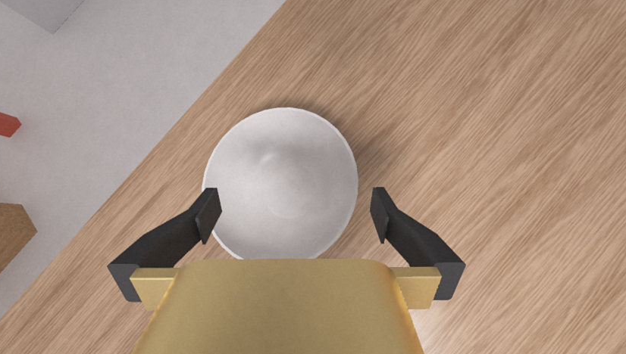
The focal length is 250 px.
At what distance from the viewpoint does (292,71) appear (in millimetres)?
363

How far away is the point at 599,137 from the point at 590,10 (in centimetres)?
15.9

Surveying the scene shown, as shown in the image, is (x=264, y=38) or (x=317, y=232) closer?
(x=317, y=232)

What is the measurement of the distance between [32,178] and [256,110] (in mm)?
1981

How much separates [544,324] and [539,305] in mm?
18

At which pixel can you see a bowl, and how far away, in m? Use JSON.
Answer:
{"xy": [282, 185], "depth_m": 0.325}

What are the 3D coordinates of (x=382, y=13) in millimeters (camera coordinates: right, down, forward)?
(97, -231, 352)

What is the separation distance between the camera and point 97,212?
381mm

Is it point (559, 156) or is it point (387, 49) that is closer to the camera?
point (559, 156)

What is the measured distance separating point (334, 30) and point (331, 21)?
0.017 metres

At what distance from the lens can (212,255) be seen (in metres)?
0.329

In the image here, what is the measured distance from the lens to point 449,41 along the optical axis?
1.063 ft

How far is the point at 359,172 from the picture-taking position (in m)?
0.312

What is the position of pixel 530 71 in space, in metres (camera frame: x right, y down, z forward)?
(0.256, -0.125, 0.296)

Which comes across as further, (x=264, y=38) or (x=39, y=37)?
(x=39, y=37)

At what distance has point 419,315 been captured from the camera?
26.8 centimetres

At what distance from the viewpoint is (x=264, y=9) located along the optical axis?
1402mm

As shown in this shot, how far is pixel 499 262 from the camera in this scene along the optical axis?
0.263m
